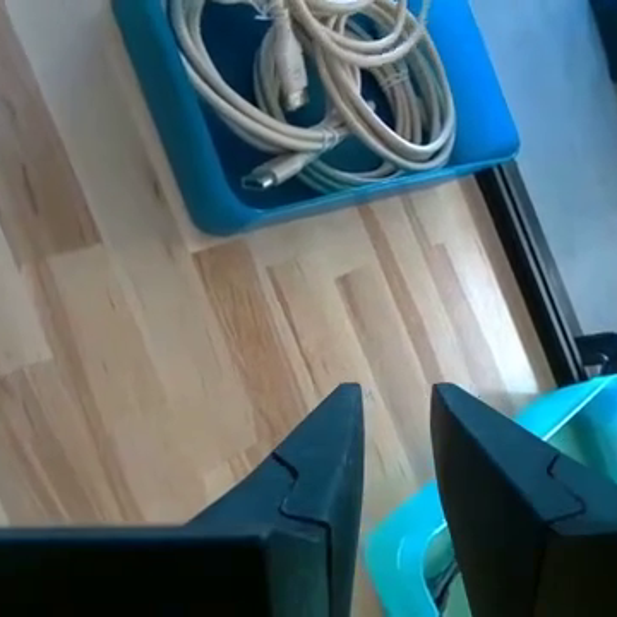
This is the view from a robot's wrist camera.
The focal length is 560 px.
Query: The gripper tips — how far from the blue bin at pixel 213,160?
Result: ~21.1 cm.
